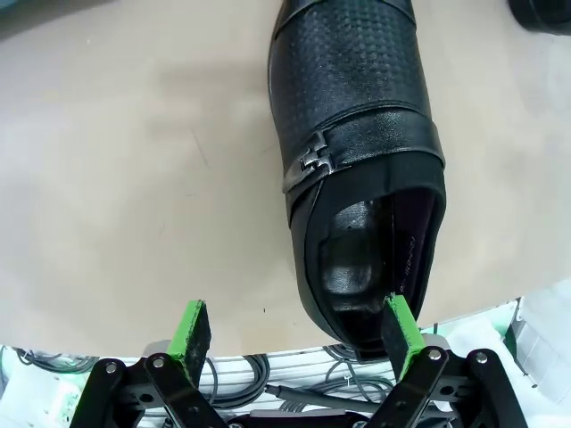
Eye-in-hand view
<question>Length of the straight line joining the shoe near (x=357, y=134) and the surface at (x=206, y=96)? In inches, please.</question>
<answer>4.3in</answer>
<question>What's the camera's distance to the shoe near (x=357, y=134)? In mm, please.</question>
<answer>139mm</answer>
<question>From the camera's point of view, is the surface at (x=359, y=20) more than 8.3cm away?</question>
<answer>yes</answer>
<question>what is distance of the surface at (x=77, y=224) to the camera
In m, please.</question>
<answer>0.218m</answer>
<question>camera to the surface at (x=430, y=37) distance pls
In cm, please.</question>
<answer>19.6cm</answer>
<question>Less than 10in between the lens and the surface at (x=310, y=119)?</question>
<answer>yes</answer>
